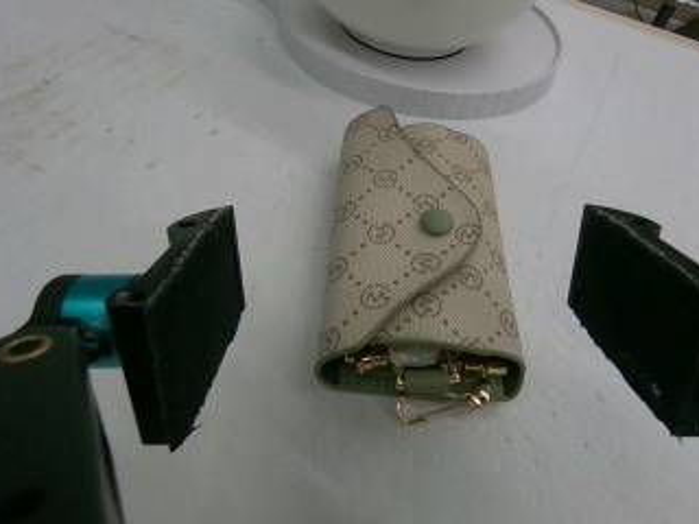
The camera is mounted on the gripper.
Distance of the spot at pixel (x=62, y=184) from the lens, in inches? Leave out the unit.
7.2
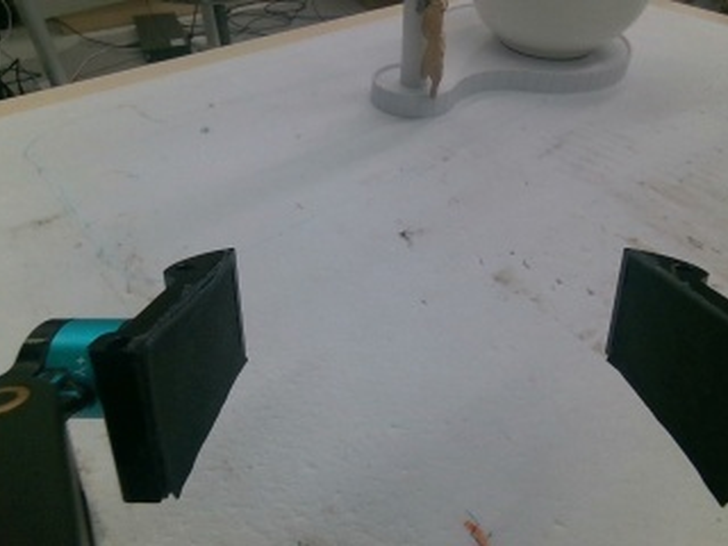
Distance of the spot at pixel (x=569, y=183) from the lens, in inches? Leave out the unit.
11.0
